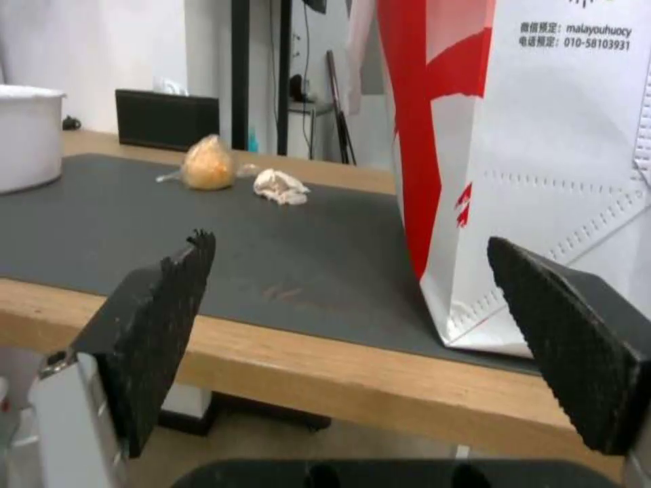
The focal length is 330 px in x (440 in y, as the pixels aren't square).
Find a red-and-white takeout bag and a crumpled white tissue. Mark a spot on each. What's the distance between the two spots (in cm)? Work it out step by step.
Red-and-white takeout bag: at (542, 169), depth ≈ 20.9 cm
Crumpled white tissue: at (279, 188), depth ≈ 53.1 cm
Offset across the image ≈ 21.5 cm
Depth offset = 53.1 − 20.9 = 32.2 cm
Distance = √(offset across the image² + depth offset²) = √(21.5² + 32.2²) = 38.7 cm
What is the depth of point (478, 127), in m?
0.213
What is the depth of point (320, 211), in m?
0.481
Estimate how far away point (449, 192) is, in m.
0.231
